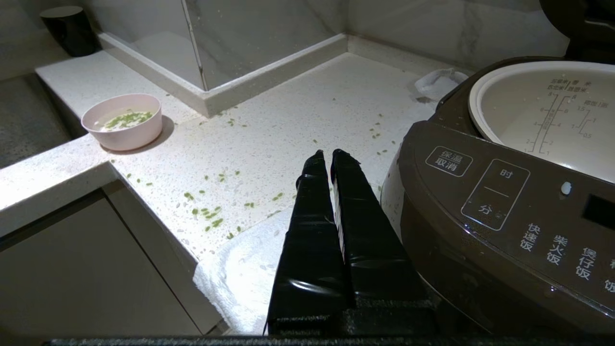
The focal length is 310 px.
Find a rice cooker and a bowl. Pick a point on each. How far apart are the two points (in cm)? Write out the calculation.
Rice cooker: at (498, 196), depth ≈ 15.6 cm
Bowl: at (125, 138), depth ≈ 48.0 cm
Gap in the image plane ≈ 38.5 cm
Depth gap = 48.0 - 15.6 = 32.4 cm
Straight-line distance = √(gap in the image plane² + depth gap²) = √(38.5² + 32.4²) = 50.3 cm
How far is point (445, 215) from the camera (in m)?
0.153
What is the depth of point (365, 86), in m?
0.656
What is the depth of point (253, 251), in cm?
35.9
